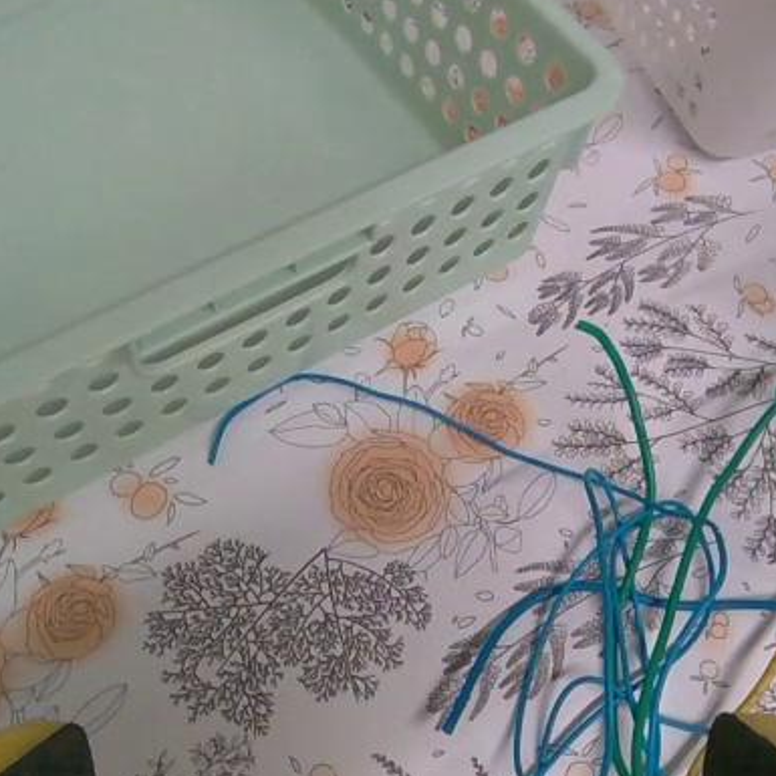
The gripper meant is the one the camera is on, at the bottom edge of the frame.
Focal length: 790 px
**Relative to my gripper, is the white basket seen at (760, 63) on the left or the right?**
Right

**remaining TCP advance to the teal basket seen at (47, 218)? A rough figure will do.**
~0.24 m

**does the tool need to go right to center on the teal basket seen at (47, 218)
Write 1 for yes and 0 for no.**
0

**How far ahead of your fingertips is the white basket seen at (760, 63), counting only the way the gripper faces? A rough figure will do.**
~0.23 m

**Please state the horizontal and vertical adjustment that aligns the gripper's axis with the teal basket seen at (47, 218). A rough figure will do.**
0.13 m to the left, 0.03 m up

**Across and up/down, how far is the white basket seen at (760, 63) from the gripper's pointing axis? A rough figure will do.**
0.12 m to the right, 0.08 m up

